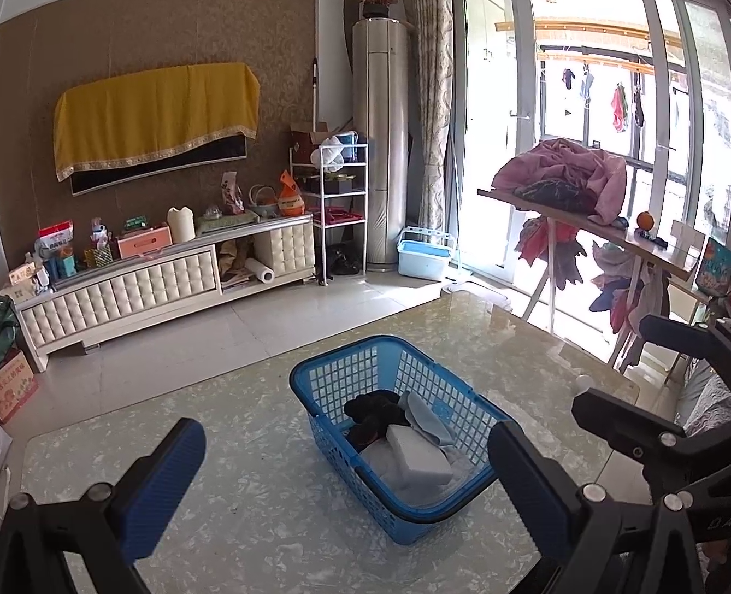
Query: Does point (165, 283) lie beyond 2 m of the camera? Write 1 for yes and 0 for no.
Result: 0
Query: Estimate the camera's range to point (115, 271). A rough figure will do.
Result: Roughly 1.2 m.
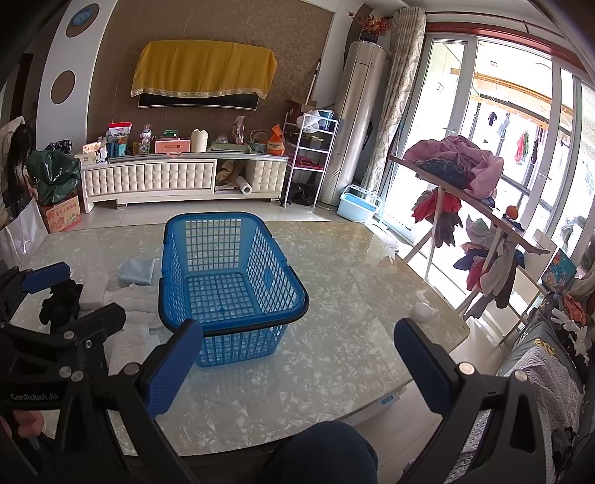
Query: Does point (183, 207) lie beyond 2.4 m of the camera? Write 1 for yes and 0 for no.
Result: 0
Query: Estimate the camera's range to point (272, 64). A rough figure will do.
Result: Roughly 1.4 m.
